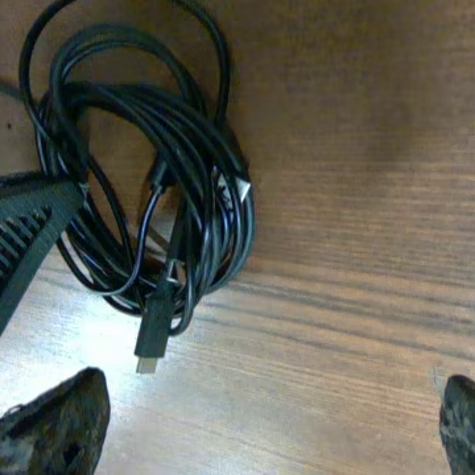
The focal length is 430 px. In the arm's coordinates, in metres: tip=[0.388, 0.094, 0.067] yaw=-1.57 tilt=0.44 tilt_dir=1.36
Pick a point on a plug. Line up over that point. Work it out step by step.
Plug: at (152, 342)
Spot straight below the gripper: (366, 267)
Error right in the image ~ -0.079 m
Error up in the image ~ -0.036 m
Image right, in the arm's axes = (cos(yaw), sin(yaw)) = (cos(-1.57), sin(-1.57)) = (0.001, -1.000)
Image up, in the arm's axes = (-sin(yaw), cos(yaw)) = (1.000, 0.001)
Move = error right * image right + error up * image up = -0.079 * (0.001, -1.000) + (-0.036) * (1.000, 0.001) = (-0.036, 0.079) m
New position = tip + move = (0.388, 0.094) + (-0.036, 0.079) = (0.352, 0.173) m
Distance to move = sqrt((-0.036)**2 + 0.079**2) = 0.087 m
Lined up already (within 0.02 m)? 0.087 >= 0.02, so no
